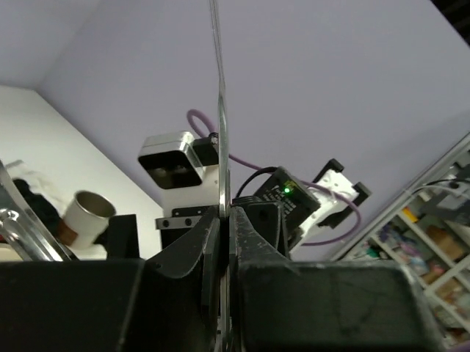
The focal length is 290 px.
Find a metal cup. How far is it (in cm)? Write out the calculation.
Pixel: (85, 219)
Edges: (66, 210), (103, 231)
Span in the image = √((103 − 66)² + (231 − 210)²) = 43 px
Actual span ≈ 7.0 cm
Depth = focal length × actual span / span in the image = 290 × 7.0 / 43 = 47.2 cm
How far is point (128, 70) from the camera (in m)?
0.845
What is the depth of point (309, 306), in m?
0.030
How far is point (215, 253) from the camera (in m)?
0.100
